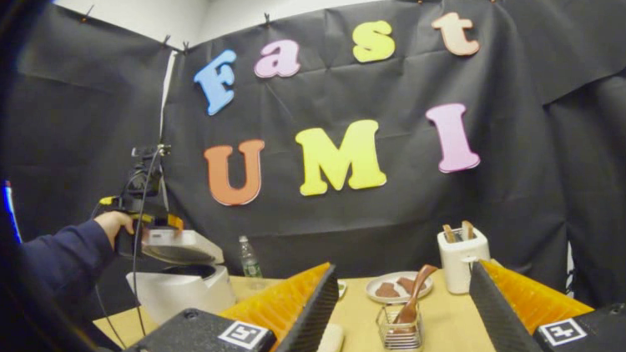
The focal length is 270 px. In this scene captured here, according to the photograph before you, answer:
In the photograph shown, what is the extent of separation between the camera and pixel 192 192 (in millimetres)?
1150

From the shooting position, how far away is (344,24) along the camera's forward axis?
113.4cm

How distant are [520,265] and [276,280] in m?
0.986

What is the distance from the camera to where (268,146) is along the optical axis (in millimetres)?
1142

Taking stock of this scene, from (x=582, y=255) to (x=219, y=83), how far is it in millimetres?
1832

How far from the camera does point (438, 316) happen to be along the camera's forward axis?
0.478 m

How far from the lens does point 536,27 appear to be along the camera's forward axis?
640 millimetres

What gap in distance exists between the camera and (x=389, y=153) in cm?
99.1

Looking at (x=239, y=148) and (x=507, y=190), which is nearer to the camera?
(x=507, y=190)

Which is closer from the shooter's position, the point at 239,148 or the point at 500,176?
the point at 500,176

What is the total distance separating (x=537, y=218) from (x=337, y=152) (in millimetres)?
873

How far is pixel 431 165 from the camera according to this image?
91.4 cm

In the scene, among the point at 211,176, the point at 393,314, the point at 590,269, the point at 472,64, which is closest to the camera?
the point at 393,314

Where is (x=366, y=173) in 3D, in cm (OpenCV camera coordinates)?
(20.4, -1.2, 101.2)

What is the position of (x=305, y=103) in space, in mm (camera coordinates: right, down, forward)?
(-43, -356, 1133)

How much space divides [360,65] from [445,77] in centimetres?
38.5

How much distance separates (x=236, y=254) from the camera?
111.2 cm

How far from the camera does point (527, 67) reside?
0.767 meters

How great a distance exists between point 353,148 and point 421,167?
0.932 ft

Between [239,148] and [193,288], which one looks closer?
[193,288]

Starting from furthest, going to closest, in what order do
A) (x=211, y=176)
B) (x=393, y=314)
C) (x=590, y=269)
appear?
(x=211, y=176)
(x=590, y=269)
(x=393, y=314)

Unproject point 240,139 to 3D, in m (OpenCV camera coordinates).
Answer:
(-0.334, -0.175, 1.164)

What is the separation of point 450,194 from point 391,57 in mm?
730
